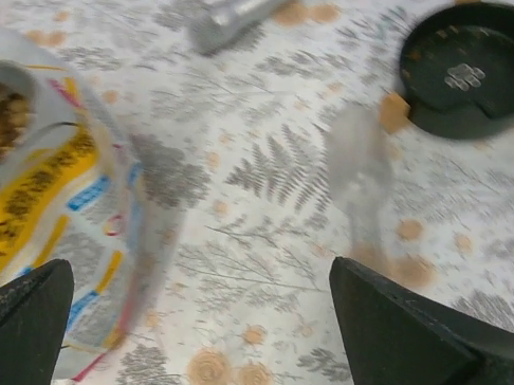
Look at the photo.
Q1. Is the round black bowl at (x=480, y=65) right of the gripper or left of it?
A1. From what I can see, right.

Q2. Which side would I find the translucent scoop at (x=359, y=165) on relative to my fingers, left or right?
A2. Right, I think.

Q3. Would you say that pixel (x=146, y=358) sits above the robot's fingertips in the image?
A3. No.

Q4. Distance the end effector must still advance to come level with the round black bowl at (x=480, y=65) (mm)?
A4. It's 302 mm.

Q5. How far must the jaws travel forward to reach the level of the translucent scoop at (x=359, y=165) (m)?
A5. 0.246 m.

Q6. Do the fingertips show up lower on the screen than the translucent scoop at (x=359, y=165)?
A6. Yes.

